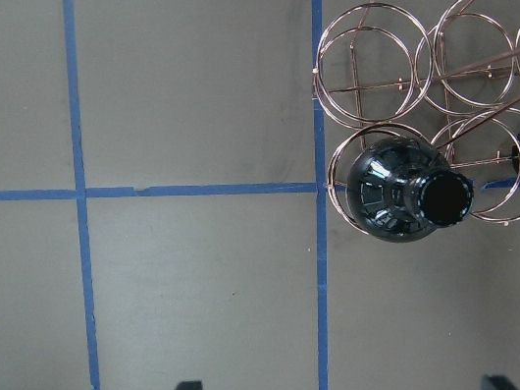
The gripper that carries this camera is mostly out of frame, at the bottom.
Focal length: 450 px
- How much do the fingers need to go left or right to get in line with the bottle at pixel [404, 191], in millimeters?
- right: 40 mm
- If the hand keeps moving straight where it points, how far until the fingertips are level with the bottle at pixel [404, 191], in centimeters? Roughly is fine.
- approx. 9 cm
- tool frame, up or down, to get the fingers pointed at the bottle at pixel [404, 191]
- up
